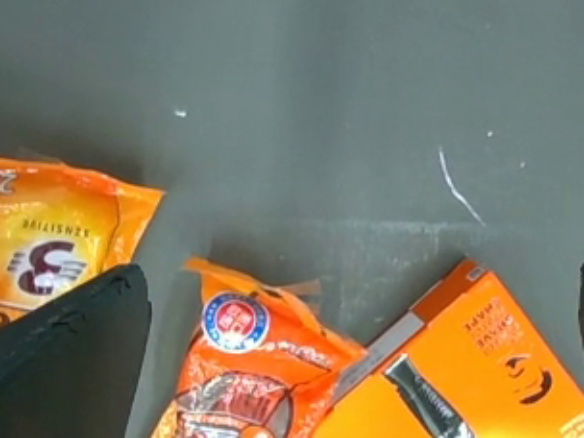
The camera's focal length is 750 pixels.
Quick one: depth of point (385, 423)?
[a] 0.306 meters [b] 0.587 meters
a
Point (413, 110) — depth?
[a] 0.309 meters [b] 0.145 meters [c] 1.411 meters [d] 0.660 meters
a
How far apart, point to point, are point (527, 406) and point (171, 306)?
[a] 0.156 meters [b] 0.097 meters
a
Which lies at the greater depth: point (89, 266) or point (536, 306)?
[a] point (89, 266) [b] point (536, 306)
b
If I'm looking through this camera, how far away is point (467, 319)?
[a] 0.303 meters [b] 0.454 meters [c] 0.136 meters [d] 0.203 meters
a
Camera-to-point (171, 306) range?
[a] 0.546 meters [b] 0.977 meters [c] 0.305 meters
c
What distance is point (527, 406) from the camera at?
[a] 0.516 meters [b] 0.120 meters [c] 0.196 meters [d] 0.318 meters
d
